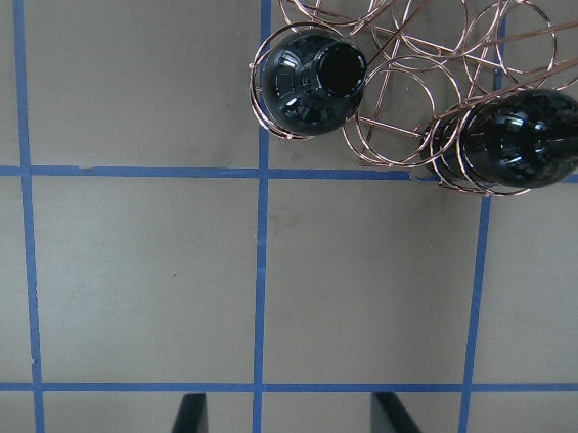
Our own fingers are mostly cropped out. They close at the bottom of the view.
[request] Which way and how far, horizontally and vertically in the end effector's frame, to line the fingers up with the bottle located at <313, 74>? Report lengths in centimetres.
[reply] 1.9cm right / 13.3cm up
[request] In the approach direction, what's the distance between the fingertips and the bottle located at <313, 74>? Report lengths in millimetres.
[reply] 95mm
